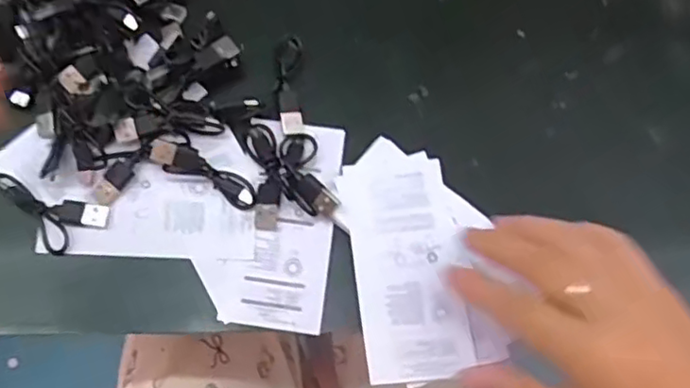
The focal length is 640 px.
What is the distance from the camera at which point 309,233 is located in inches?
13.98

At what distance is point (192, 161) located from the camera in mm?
353

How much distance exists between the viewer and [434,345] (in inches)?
13.14

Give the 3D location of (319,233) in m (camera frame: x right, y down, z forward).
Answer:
(-0.014, 0.022, 0.356)

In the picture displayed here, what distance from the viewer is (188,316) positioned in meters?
0.335

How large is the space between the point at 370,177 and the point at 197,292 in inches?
4.55

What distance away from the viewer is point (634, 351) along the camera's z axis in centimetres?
26.7

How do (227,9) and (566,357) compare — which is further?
(227,9)

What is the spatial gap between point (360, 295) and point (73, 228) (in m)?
0.161

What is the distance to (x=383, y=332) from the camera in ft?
1.082

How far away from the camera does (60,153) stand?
346 mm

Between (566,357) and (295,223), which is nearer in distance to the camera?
(566,357)

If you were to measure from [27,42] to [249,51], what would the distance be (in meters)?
0.128

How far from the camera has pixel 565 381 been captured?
280mm

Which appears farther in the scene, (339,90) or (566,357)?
(339,90)

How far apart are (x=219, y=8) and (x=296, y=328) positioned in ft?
0.671

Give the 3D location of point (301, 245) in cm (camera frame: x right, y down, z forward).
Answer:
(-2.5, 2.9, 35.2)

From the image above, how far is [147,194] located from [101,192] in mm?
25

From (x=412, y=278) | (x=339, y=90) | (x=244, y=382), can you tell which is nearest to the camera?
(x=412, y=278)

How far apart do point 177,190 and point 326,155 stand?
0.287 ft

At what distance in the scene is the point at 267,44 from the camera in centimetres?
39.5

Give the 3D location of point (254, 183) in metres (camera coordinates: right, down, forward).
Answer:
(-0.051, -0.006, 0.356)

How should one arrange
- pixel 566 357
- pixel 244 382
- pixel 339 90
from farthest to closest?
pixel 244 382
pixel 339 90
pixel 566 357
